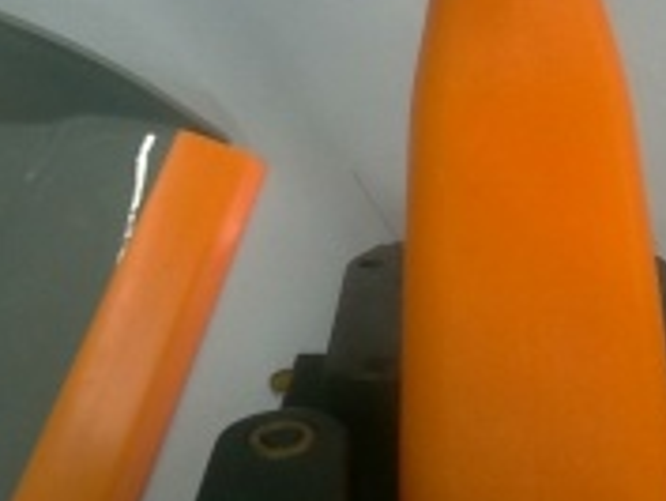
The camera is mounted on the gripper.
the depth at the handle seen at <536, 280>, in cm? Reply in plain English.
Seen from the camera, the handle seen at <536, 280> lies at a depth of 7.3 cm.
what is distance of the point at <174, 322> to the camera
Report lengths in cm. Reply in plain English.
The point at <174, 322> has a depth from the camera of 14.3 cm.
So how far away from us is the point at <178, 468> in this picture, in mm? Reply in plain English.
The point at <178, 468> has a depth from the camera of 136 mm.
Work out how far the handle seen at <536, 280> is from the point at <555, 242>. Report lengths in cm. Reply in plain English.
The distance separating the handle seen at <536, 280> and the point at <555, 242> is roughly 0.4 cm.
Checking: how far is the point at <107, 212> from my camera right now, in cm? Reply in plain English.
From where the picture was taken, the point at <107, 212> is about 15.7 cm away.
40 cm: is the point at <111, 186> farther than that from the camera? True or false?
false
